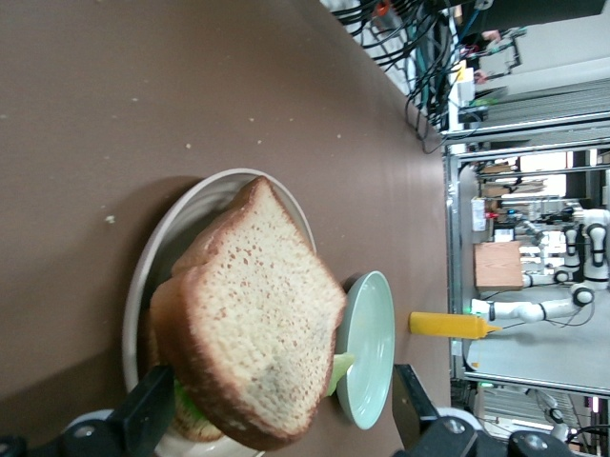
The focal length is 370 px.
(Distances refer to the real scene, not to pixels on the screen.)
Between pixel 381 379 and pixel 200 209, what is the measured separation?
1.429 feet

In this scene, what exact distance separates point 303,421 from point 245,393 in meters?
0.046

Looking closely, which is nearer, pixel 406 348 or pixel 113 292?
pixel 113 292

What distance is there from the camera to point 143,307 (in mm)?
194

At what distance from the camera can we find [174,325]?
148mm

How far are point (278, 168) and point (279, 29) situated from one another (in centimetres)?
13.5

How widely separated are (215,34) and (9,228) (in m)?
0.192

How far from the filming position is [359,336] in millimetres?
505

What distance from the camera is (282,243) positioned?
22.0 cm

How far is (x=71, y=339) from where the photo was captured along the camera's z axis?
173 millimetres

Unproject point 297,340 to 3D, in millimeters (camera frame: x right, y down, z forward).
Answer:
(-6, 59, 204)

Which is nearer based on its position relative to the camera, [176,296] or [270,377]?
[176,296]

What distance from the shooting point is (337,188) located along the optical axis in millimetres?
469

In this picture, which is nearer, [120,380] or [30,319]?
[30,319]

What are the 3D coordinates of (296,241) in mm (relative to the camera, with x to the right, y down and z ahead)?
(-7, 5, 233)

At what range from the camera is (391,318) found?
0.582 metres

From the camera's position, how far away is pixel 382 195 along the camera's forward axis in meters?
0.654

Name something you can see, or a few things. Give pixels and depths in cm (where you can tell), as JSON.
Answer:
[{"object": "green lettuce", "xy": [338, 366]}, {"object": "beige plate", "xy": [153, 258], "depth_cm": 20.3}]
